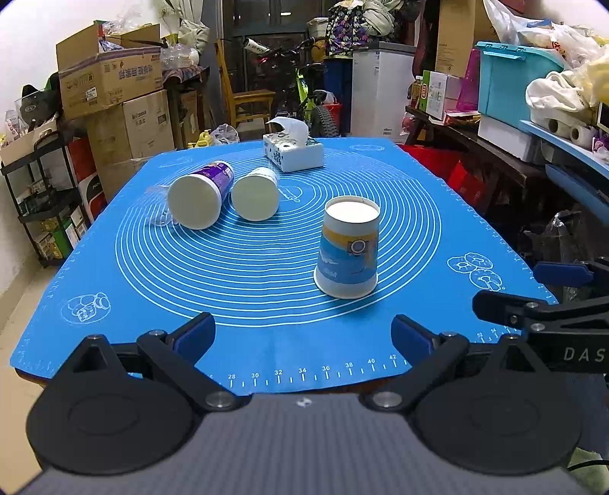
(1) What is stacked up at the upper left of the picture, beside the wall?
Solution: Those are brown cardboard boxes.
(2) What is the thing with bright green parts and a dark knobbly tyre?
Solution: It looks like a bicycle.
(3) Taking depth into account, what's the distance between the purple cup seen at (x=202, y=198) and the tissue box seen at (x=295, y=154)?
Solution: 0.230 m
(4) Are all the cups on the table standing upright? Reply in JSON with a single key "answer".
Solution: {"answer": "no"}
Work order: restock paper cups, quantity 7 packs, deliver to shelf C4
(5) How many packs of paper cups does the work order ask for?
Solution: 7 packs
(6) Compute the depth of the white cup seen at (x=256, y=194) in camera coordinates.
Solution: 0.377 m
